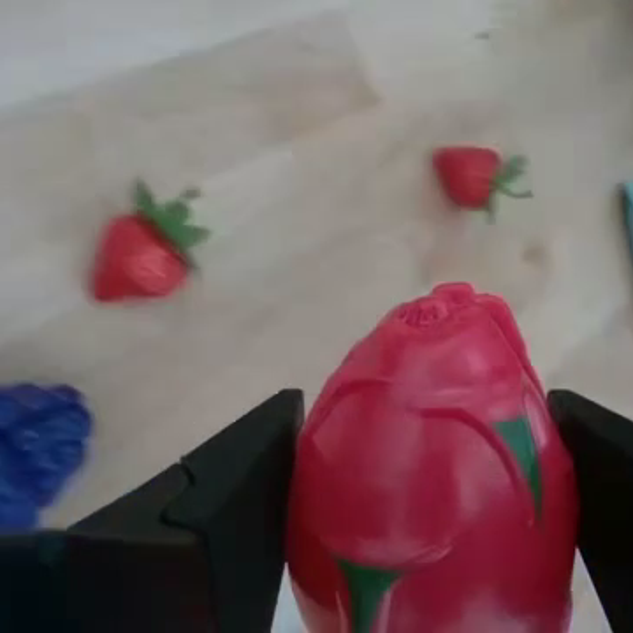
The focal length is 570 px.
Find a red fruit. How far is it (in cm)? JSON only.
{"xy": [433, 466], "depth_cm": 7.9}
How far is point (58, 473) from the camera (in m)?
0.17
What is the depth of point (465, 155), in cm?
29.6
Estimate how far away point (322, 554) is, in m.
0.08
